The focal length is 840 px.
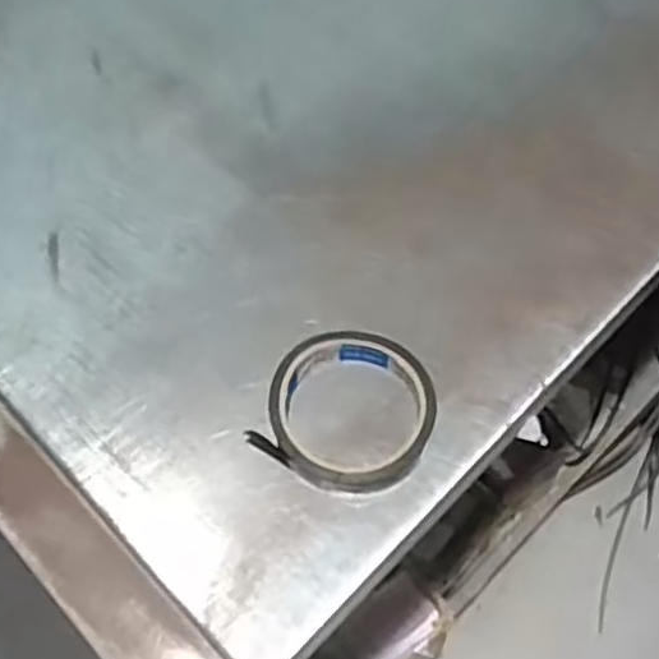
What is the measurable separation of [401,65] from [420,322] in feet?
0.684

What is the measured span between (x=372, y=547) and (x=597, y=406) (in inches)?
32.80

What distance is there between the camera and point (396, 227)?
0.542m

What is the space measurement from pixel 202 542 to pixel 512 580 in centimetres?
86.1

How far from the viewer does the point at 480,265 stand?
526 millimetres

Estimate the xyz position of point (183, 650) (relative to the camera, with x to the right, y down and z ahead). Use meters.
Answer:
(-0.061, 0.134, 0.341)

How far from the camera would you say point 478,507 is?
98.5 cm

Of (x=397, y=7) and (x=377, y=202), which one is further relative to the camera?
(x=397, y=7)

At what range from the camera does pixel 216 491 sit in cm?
45.8

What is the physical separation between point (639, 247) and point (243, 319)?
0.822 ft

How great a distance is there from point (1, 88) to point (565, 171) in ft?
1.302

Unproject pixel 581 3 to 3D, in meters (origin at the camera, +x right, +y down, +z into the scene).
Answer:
(0.186, -0.239, 0.629)

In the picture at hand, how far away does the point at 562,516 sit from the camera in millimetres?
1241

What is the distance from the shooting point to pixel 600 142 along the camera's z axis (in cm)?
57.0

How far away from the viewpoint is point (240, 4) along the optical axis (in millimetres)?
648

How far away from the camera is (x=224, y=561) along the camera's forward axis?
1.436 ft

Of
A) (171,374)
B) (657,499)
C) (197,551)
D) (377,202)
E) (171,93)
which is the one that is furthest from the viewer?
(657,499)

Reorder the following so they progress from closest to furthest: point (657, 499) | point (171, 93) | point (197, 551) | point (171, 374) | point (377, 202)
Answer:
point (197, 551)
point (171, 374)
point (377, 202)
point (171, 93)
point (657, 499)

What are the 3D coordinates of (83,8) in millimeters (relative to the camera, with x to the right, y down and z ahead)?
(-186, -242, 654)

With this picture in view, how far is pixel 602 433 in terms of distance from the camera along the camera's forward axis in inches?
46.76

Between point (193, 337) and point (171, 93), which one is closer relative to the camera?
point (193, 337)

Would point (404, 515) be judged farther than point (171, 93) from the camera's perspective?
No

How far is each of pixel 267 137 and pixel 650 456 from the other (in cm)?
93.0
